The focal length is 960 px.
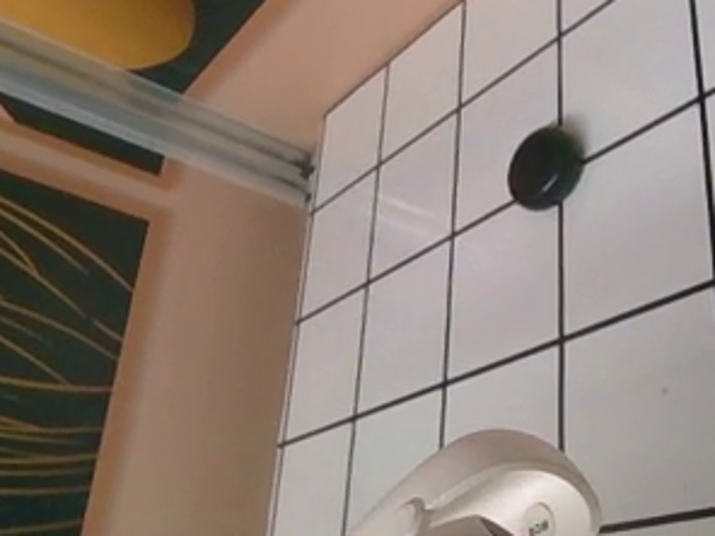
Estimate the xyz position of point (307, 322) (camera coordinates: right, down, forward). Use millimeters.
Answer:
(-37, 42, 754)

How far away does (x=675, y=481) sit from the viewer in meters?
0.402

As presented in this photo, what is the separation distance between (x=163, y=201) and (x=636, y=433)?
528mm

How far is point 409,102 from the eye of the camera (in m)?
0.724

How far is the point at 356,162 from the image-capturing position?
0.770 m

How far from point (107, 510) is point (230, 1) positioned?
1.299 feet

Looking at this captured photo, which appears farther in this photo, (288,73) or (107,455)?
(288,73)

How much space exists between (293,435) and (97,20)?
0.363m

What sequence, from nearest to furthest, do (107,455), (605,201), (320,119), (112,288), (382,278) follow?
1. (605,201)
2. (382,278)
3. (107,455)
4. (112,288)
5. (320,119)

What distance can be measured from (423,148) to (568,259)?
20.4 cm

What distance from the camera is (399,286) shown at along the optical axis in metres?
0.649

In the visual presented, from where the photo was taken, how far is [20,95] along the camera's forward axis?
79.4 centimetres

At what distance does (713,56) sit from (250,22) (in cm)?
40.4

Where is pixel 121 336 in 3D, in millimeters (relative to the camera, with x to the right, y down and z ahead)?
(-188, 55, 782)

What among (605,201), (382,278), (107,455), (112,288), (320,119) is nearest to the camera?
(605,201)

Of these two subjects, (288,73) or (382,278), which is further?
(288,73)

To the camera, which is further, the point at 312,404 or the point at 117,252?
the point at 117,252

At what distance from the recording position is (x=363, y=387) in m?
0.649

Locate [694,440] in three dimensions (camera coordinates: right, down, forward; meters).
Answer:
(0.144, 0.074, 0.399)

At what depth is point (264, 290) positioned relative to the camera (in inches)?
33.97

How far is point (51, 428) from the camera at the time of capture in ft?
2.388

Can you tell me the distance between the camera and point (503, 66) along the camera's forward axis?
623 mm

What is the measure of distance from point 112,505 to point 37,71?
355mm
